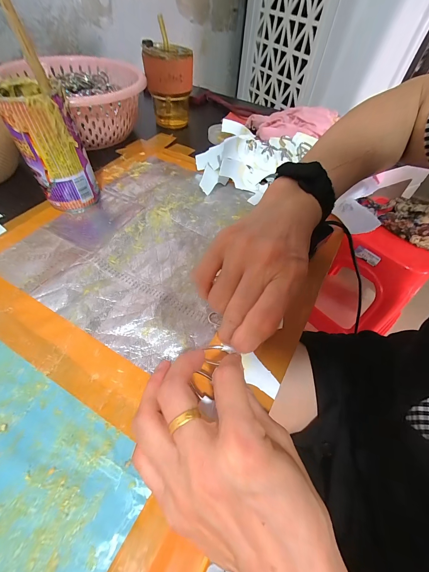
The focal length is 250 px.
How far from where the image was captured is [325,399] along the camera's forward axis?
0.338 metres

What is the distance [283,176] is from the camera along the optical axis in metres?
0.227

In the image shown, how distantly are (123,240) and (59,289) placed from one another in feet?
0.282

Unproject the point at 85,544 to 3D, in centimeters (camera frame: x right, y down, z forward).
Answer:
(-7.3, 14.5, 14.0)

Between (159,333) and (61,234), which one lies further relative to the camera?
(61,234)

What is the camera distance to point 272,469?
0.121m

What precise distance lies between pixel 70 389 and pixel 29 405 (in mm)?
27

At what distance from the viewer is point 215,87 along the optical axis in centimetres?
84.2

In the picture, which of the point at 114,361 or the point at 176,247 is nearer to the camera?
the point at 114,361

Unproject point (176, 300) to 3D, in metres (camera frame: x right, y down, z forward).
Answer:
(-0.038, 0.014, 0.248)

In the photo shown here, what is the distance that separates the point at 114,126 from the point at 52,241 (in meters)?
0.230

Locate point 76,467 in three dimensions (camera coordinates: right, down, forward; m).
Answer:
(-0.089, 0.118, 0.162)

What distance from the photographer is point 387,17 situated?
2.025 feet

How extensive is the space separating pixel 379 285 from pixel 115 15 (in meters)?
0.906

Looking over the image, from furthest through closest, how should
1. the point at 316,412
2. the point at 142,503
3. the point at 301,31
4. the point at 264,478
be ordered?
the point at 301,31, the point at 316,412, the point at 142,503, the point at 264,478

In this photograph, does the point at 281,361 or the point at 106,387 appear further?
the point at 281,361

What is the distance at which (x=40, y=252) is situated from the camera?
274mm

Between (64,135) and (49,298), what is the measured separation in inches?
6.73

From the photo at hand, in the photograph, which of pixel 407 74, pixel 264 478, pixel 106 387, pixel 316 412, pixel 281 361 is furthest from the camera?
pixel 407 74

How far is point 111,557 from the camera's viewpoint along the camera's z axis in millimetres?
139

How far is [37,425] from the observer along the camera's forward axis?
0.572 feet

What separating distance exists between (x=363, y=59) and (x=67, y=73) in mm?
796

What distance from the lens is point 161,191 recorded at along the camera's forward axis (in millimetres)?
346
